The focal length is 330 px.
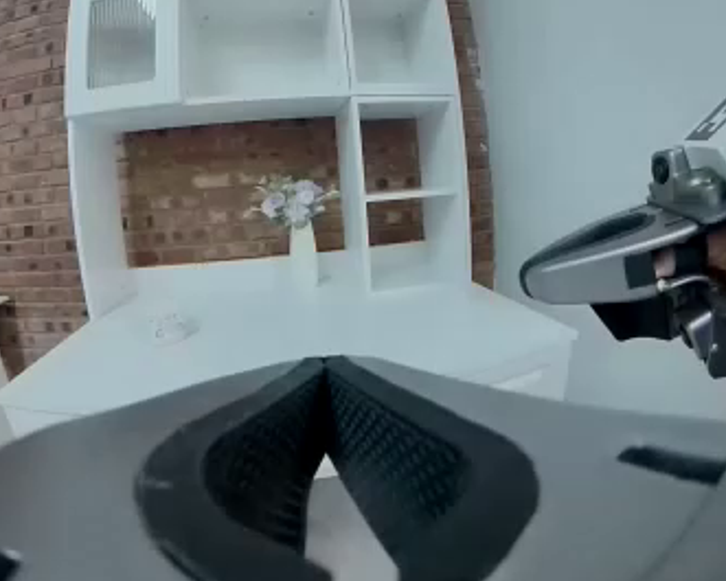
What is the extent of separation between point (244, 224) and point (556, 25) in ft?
3.715

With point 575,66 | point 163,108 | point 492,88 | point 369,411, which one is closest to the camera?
point 369,411

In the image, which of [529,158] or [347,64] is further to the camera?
[529,158]

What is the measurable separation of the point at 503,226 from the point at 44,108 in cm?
172.5

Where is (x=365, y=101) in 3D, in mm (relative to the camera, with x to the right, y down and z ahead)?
(15, -450, 712)

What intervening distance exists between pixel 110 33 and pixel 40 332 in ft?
3.578

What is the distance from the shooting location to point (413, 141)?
1.055 meters

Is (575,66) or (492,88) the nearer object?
(575,66)

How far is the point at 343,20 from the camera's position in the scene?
63.1 centimetres

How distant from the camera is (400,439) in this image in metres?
0.081

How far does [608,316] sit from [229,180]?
102.1 centimetres

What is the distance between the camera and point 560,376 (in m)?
0.623

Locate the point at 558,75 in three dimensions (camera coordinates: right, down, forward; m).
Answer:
(0.585, -0.570, 0.758)

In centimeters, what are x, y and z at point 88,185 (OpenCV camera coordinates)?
(-69.4, -23.0, 64.2)

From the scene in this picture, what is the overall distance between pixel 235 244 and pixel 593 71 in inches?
45.61

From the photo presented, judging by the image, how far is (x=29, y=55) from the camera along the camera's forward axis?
1.996ft

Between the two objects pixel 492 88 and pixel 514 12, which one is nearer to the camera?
pixel 514 12

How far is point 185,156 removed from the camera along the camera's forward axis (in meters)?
0.894

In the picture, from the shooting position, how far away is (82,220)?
62.7 cm

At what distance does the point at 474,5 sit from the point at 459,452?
1.463 m

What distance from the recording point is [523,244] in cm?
113.5

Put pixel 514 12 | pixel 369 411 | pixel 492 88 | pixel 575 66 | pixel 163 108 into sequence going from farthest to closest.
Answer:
pixel 492 88 → pixel 514 12 → pixel 575 66 → pixel 163 108 → pixel 369 411

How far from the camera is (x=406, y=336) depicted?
656 mm
